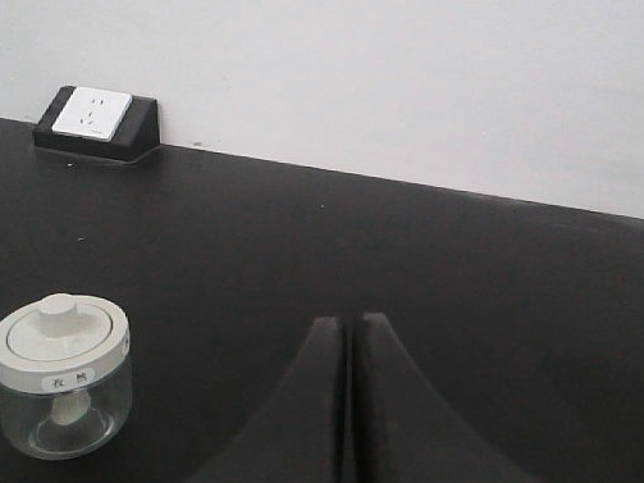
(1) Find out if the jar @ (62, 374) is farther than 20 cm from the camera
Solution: Yes.
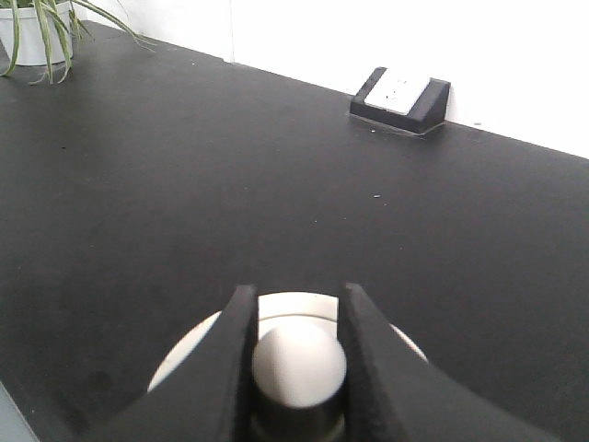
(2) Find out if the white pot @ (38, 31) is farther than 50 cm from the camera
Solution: Yes.
